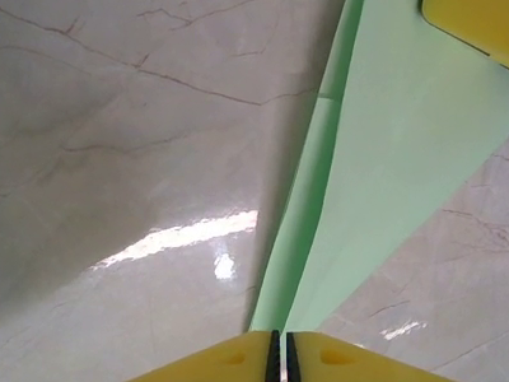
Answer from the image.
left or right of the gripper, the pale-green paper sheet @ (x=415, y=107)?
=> right
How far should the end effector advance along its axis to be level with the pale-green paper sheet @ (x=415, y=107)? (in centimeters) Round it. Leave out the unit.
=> 7
